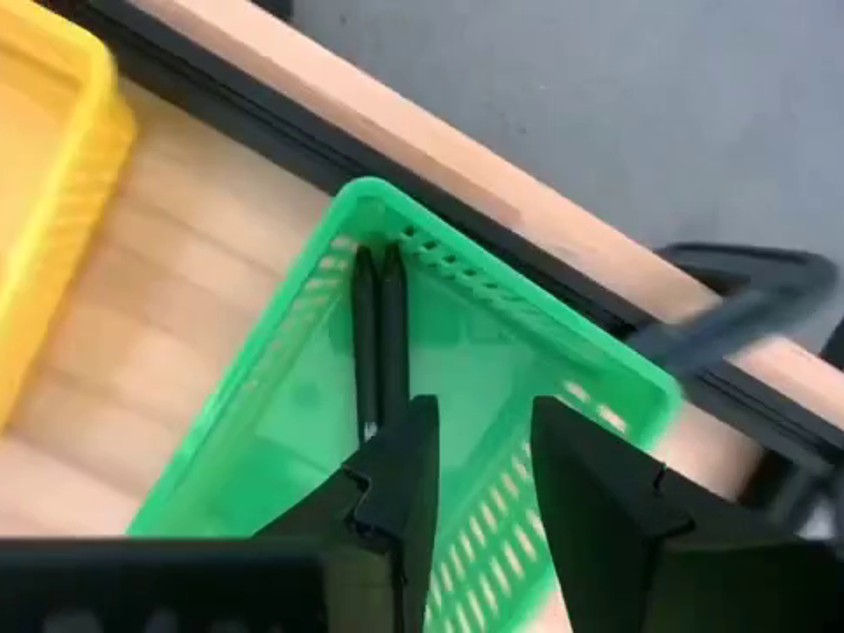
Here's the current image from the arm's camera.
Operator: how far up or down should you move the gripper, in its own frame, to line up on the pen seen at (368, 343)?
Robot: down 2.3 centimetres
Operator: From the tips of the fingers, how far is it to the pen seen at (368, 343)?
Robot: 9.8 centimetres
